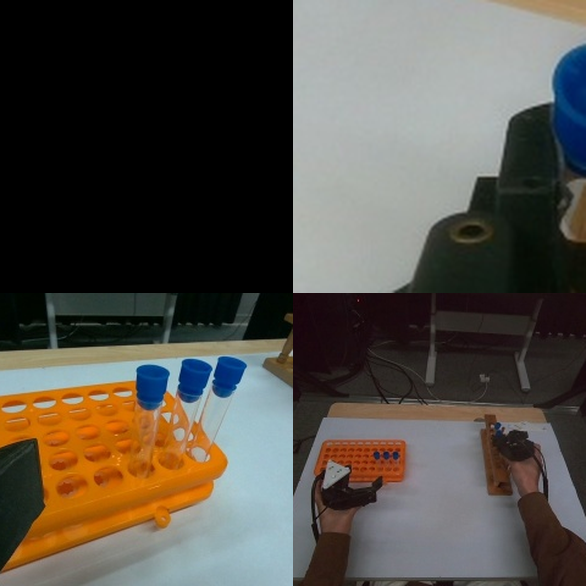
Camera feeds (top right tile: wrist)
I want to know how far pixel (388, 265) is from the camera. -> around 20.6 cm
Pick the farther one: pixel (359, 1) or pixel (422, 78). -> pixel (359, 1)
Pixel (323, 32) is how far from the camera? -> around 30.4 cm
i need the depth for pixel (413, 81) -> around 26.7 cm
